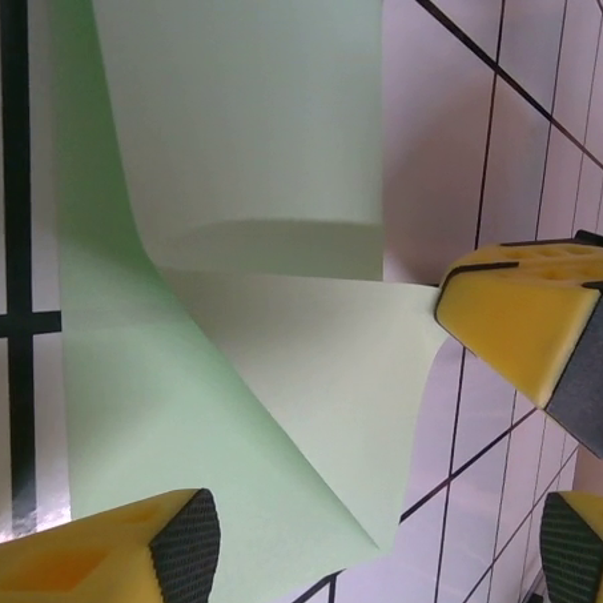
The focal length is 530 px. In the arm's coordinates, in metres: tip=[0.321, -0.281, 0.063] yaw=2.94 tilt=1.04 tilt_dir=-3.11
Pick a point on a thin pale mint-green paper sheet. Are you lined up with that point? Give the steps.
Thin pale mint-green paper sheet: pixel (236, 380)
Spot straight below the gripper: (179, 441)
Error right in the picture ≈ 0.019 m
Error up in the picture ≈ 0.009 m
Picture right, in the arm's axes = (cos(yaw), sin(yaw)) = (cos(2.94), sin(2.94)) = (-0.980, 0.200)
Picture up, in the arm's axes = (-sin(yaw), cos(yaw)) = (-0.200, -0.980)
Move = error right · picture right + error up · picture up = 0.019 · (-0.980, 0.200) + 0.009 · (-0.200, -0.980) = (-0.020, -0.005) m
New position = tip + move = (0.321, -0.281) + (-0.020, -0.005) = (0.301, -0.286) m
Distance to move = √((-0.020)² + (-0.005)²) = 0.021 m
Lined up (within 0.02 m)? 0.021 ≥ 0.02, so no
